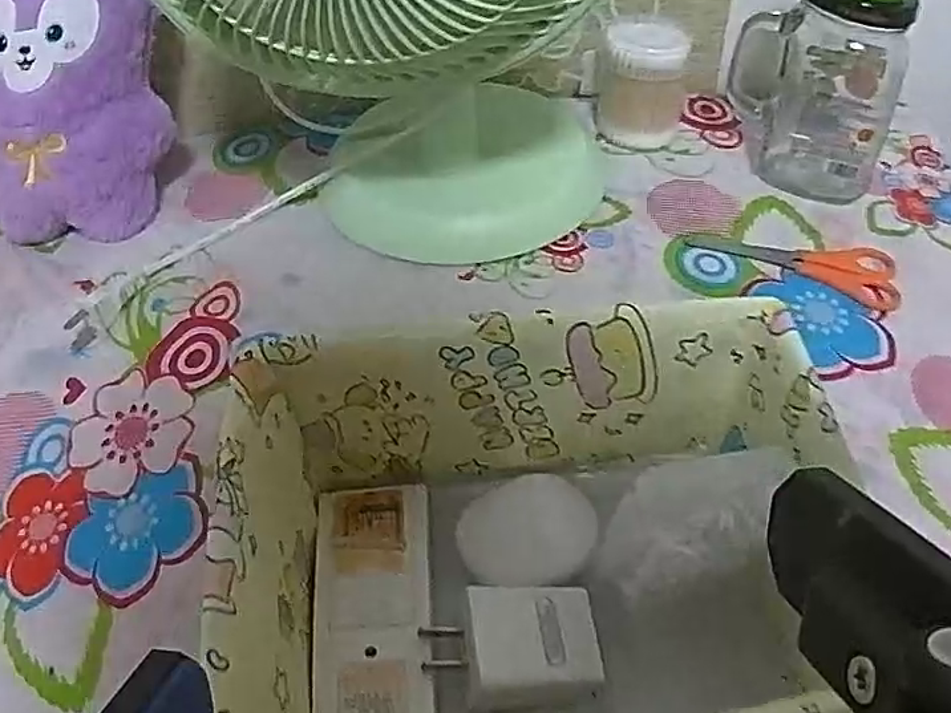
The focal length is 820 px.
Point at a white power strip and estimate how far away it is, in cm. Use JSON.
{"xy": [372, 627], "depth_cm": 27.9}
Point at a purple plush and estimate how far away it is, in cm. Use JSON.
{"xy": [64, 82], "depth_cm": 37.5}
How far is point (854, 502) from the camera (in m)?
0.092
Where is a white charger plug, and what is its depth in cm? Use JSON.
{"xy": [535, 647], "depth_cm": 27.0}
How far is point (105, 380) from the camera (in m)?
0.382
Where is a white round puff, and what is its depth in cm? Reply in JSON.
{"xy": [529, 530], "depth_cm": 30.7}
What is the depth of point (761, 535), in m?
0.252
